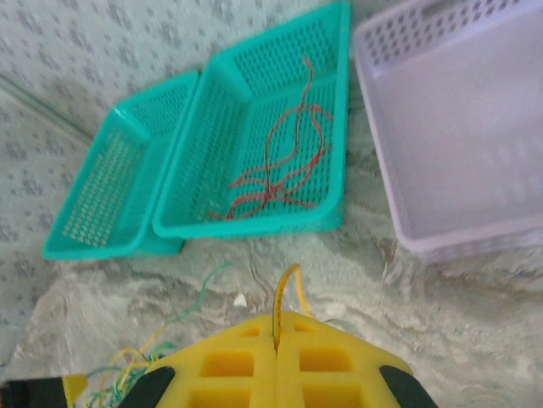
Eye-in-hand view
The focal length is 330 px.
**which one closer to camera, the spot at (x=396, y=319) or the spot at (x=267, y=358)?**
spot at (x=267, y=358)

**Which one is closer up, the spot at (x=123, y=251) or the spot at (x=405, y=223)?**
spot at (x=405, y=223)

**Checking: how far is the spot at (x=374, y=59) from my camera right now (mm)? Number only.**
486

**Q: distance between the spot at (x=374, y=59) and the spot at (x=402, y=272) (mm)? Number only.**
315

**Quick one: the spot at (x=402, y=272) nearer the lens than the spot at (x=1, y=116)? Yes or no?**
Yes

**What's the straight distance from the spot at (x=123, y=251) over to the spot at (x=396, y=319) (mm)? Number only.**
348

